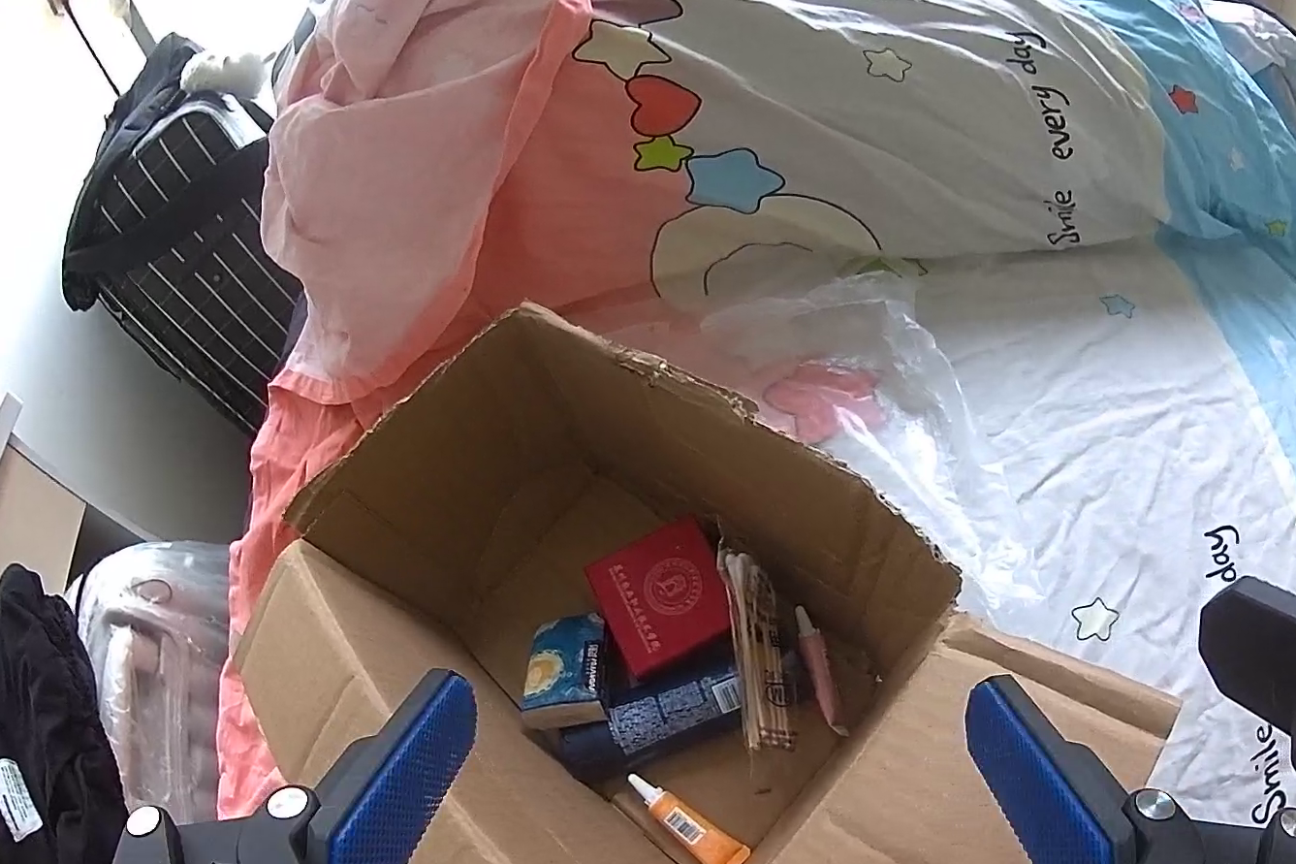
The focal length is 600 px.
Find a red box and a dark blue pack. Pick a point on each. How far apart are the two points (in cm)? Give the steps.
Red box: at (658, 597), depth ≈ 31.2 cm
Dark blue pack: at (666, 717), depth ≈ 28.6 cm
Difference in the image plane ≈ 5.8 cm
Depth difference = 31.2 - 28.6 = 2.6 cm
Distance = √(difference in the image plane² + depth difference²) = √(5.8² + 2.6²) = 6.4 cm
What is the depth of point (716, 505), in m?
0.305
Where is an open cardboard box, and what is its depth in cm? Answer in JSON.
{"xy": [509, 861], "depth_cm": 15.7}
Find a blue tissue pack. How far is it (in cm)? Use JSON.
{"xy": [561, 675], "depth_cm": 29.1}
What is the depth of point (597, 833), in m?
0.240
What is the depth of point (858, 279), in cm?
38.0
